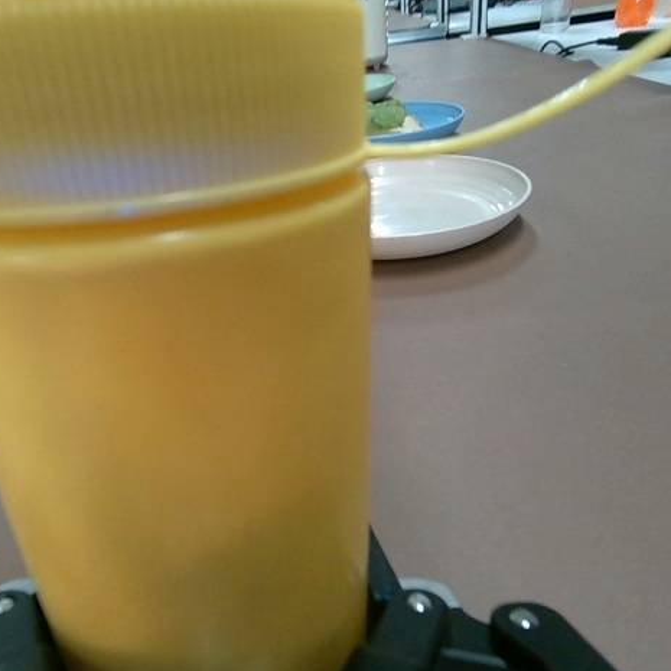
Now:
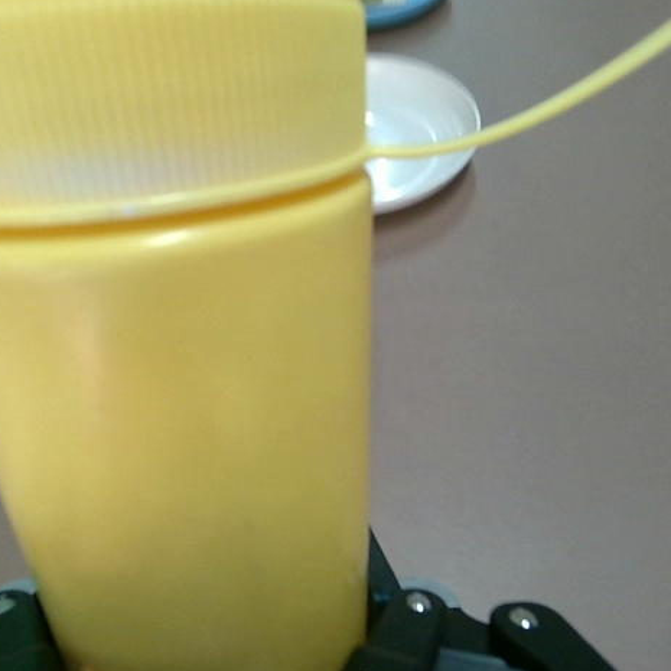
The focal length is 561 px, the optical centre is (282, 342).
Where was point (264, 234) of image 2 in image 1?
moved
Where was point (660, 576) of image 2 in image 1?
out of view
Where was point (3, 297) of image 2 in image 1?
moved
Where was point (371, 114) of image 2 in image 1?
[416, 198]
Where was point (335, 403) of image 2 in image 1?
moved
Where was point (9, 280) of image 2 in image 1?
moved
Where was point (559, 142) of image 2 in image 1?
[617, 202]
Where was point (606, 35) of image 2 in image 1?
[628, 142]
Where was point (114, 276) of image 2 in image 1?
moved
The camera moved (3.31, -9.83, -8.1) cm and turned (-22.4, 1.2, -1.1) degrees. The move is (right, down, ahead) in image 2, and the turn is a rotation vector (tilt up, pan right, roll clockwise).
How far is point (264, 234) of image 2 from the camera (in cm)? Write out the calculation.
Match in image 1: it moved, so can't triangulate
Depth by eye ≈ 6.8 cm
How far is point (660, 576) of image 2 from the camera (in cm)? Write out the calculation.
Match in image 1: out of view, so can't triangulate
Depth by eye ≈ 25.2 cm
